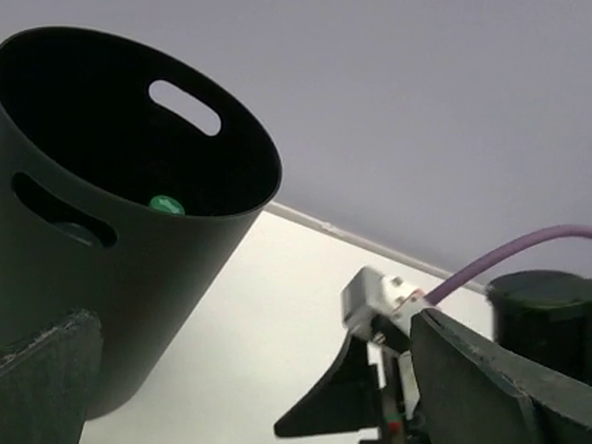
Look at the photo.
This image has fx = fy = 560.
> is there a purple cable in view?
yes, a purple cable curves in from the right side.
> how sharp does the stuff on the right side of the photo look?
it looks rather soft and blurry.
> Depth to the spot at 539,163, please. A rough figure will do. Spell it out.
eighty-five centimetres
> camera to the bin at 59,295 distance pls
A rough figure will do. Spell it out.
thirty-three centimetres
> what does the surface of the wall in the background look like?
plain and pale grey
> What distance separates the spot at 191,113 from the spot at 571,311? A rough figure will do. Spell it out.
fifty-eight centimetres
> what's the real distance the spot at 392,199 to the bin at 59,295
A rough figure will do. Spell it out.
sixty-two centimetres
